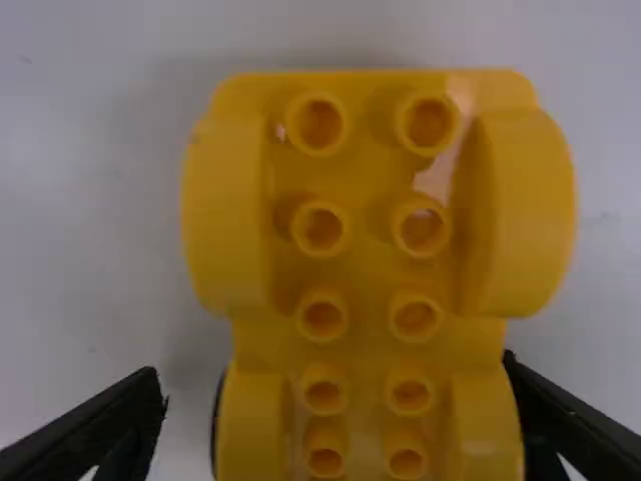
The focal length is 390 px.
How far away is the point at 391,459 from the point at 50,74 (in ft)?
0.338

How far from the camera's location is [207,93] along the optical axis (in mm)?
79

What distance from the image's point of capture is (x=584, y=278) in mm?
91

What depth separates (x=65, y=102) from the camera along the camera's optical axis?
8.0 cm

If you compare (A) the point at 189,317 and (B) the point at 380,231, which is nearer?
(B) the point at 380,231

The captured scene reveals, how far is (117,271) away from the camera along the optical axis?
0.092 metres

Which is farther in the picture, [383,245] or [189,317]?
[189,317]

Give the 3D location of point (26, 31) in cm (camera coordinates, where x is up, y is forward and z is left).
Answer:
(4.2, 7.6, 5.9)

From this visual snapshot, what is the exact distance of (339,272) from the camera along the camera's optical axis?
2.70 inches

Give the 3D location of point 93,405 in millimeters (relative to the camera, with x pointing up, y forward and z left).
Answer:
(-30, 72, 44)

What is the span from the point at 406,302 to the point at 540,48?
0.056 metres

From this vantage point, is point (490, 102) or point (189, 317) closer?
point (490, 102)

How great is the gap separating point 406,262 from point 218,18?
0.191ft

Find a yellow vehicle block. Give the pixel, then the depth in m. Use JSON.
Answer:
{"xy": [367, 199], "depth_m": 0.065}

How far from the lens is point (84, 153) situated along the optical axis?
8.3 cm

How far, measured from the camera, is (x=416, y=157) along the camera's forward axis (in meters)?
0.064

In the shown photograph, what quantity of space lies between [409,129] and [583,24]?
45 mm

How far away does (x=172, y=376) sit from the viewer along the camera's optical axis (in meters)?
0.102
